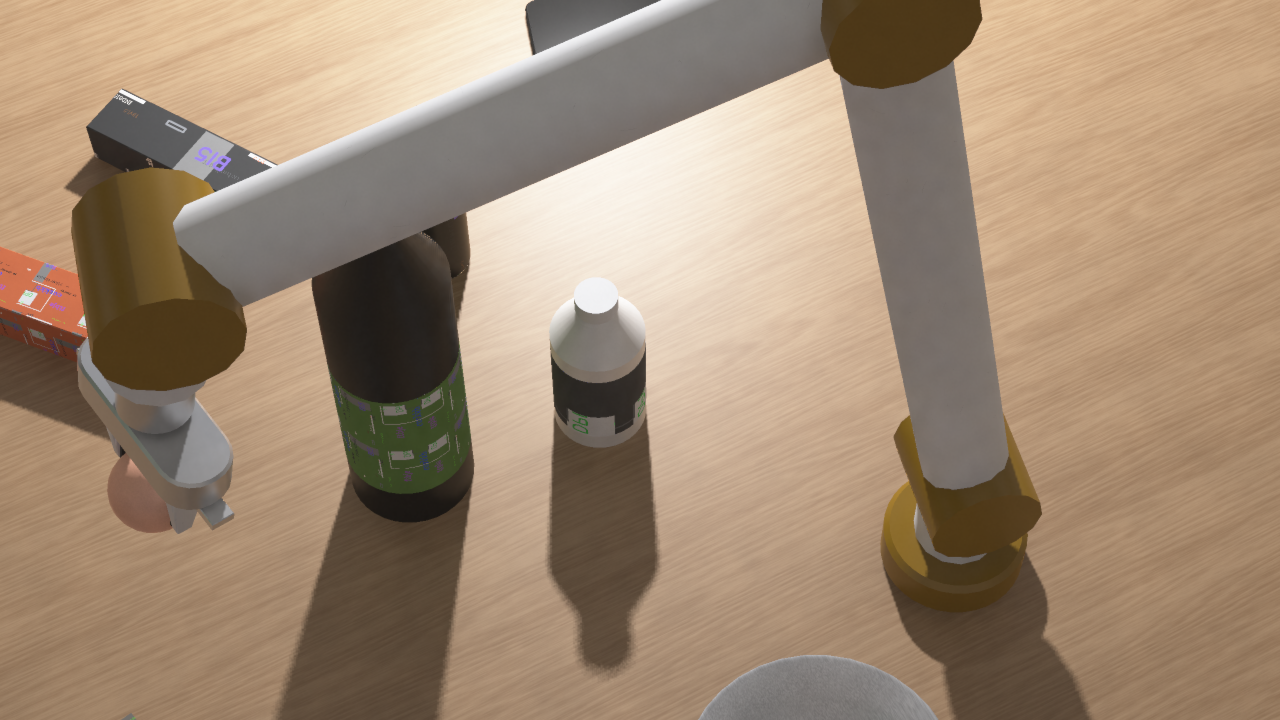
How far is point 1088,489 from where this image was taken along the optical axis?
5.527 feet

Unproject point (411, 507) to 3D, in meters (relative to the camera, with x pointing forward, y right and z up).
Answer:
(1.656, -0.159, -0.103)

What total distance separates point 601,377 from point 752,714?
0.822ft

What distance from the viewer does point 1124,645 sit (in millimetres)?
1616

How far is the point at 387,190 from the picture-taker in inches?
44.66

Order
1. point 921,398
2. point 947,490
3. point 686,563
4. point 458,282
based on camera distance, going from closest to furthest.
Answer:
point 921,398 < point 947,490 < point 686,563 < point 458,282

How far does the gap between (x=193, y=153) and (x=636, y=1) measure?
0.383m

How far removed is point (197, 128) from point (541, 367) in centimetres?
33.3

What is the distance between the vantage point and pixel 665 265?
1.796 m

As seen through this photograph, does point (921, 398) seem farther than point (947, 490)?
No

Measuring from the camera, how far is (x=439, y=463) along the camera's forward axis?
162.2cm

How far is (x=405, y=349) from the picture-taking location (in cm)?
149.8

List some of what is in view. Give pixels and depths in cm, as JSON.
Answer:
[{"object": "bottle", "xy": [398, 378], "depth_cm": 152.2}]

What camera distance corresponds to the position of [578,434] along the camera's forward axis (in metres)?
1.699

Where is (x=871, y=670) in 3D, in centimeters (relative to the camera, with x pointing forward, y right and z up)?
(158.2, 15.4, -20.6)

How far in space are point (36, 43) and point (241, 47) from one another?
166 millimetres

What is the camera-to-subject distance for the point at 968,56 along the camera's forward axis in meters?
1.909

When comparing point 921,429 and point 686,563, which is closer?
point 921,429
